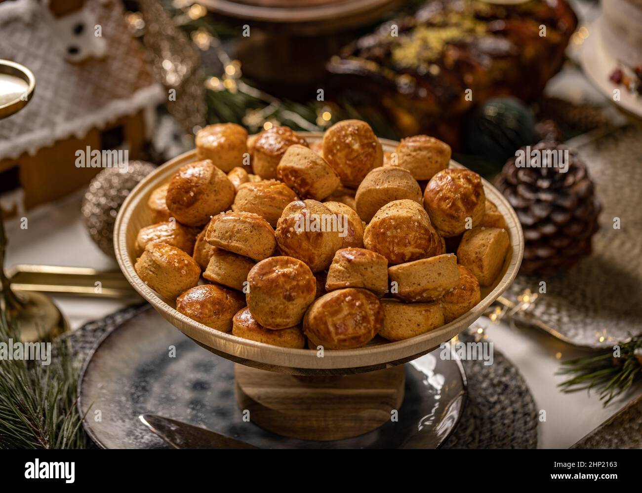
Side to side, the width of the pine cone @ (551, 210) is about 6.7 cm.
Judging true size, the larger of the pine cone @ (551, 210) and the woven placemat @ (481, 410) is the woven placemat.
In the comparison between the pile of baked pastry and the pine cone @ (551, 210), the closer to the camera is the pile of baked pastry.
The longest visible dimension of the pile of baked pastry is 23.4 cm.
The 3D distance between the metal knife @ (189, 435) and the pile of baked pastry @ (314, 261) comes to 16.3 cm.
